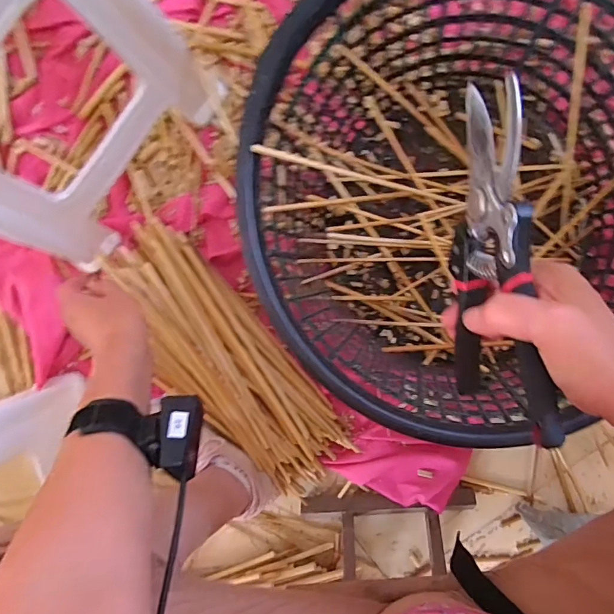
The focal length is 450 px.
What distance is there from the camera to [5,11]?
42.4 cm

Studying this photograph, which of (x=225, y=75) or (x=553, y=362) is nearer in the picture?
(x=553, y=362)

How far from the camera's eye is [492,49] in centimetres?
56.8

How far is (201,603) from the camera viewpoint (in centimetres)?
36.1

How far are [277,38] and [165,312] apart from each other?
1.154ft

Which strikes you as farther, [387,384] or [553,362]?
[387,384]

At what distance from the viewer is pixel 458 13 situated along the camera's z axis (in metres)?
0.520

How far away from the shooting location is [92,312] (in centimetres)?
47.8

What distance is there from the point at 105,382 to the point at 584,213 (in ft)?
2.059

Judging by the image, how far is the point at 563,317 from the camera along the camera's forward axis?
20.8 centimetres

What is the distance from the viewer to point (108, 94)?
0.697m

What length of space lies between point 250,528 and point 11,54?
0.712 m

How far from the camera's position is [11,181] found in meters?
0.521

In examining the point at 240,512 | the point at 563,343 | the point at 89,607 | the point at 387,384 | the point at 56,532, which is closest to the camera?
the point at 563,343

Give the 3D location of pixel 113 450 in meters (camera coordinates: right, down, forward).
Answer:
(-0.137, 0.108, 0.347)

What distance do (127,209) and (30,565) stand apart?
511mm

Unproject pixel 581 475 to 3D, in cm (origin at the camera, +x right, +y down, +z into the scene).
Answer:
(46.3, 28.4, 66.1)

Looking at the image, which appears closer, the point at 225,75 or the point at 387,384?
the point at 387,384

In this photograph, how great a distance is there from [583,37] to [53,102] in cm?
65.8

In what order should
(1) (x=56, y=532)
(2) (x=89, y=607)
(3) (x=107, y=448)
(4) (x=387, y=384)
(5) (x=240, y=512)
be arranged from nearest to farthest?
(2) (x=89, y=607) < (1) (x=56, y=532) < (3) (x=107, y=448) < (4) (x=387, y=384) < (5) (x=240, y=512)

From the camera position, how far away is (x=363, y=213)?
0.567 metres

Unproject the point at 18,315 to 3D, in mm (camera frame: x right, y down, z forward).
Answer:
(-382, 22, 703)

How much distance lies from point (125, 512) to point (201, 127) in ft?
1.708
